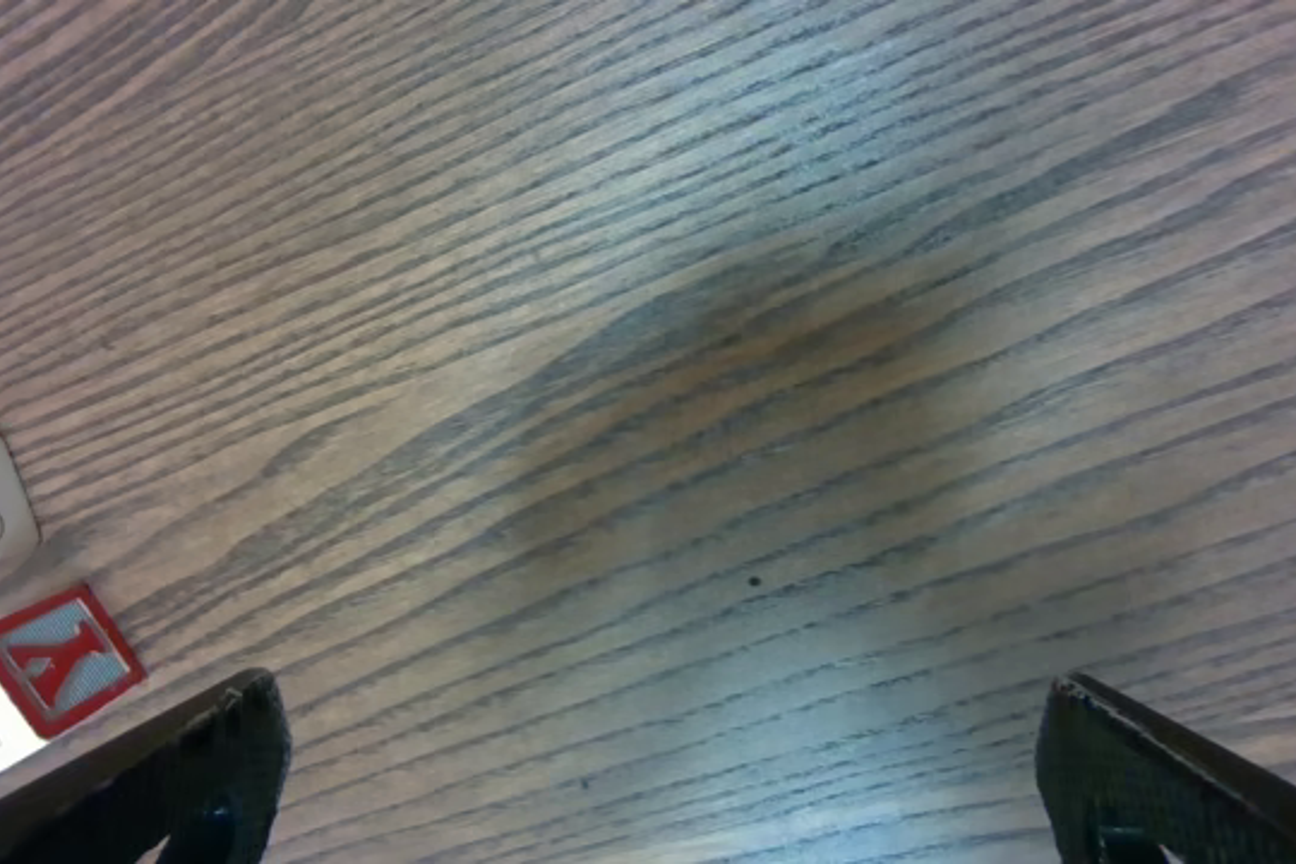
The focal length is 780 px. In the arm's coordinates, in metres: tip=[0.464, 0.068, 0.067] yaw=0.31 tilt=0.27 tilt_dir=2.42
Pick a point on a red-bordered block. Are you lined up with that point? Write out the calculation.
Red-bordered block: at (54, 649)
Going straight down, the gripper lands at: (707, 524)
Gap right in the image ≈ -0.152 m
Gap up in the image ≈ -0.034 m
Image right, in the arm's axes = (cos(yaw), sin(yaw)) = (cos(0.31), sin(0.31)) = (0.952, 0.305)
Image up, in the arm's axes = (-sin(yaw), cos(yaw)) = (-0.305, 0.952)
Move = gap right × image right + gap up × image up = -0.152 × (0.952, 0.305) + (-0.034) × (-0.305, 0.952) = (-0.134, -0.079) m
Goal = tip + move = (0.464, 0.068) + (-0.134, -0.079) = (0.330, -0.011) m
Distance to move = √((-0.134)² + (-0.079)²) = 0.156 m
Lined up (within 0.02 m)? 0.156 ≥ 0.02, so no
